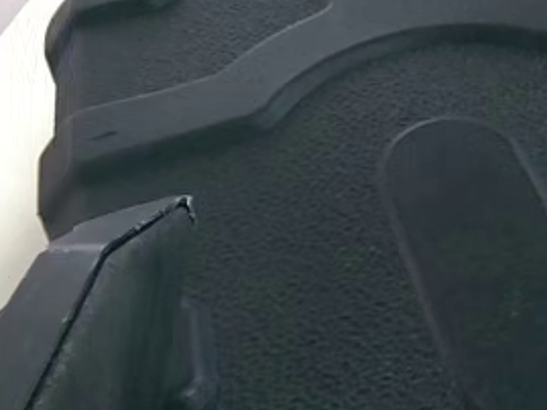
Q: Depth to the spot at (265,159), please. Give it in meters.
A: Roughly 0.135m.
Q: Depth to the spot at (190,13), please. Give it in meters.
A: Roughly 0.172m.
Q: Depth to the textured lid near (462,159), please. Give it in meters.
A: Roughly 0.125m.
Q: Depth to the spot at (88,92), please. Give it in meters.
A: Roughly 0.161m.
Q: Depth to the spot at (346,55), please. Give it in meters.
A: Roughly 0.146m.
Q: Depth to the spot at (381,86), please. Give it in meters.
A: Roughly 0.142m.
